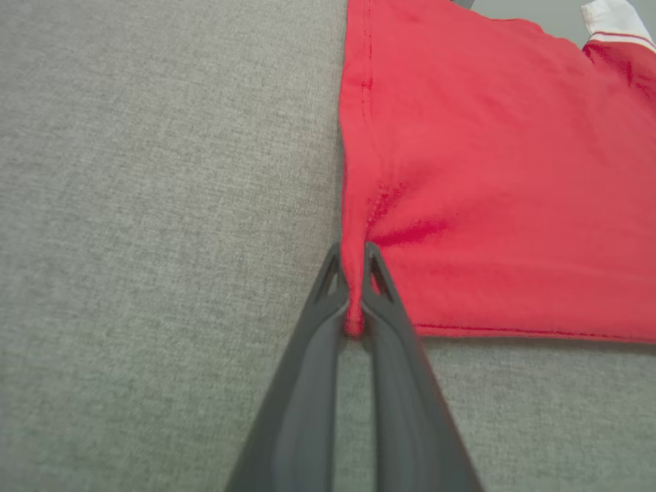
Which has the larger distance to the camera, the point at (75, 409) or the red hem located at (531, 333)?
red hem located at (531, 333)
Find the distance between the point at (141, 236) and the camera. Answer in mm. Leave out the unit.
115
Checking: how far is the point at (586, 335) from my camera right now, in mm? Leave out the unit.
131
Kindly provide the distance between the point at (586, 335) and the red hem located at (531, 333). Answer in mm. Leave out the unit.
27
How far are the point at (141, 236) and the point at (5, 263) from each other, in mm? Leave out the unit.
39
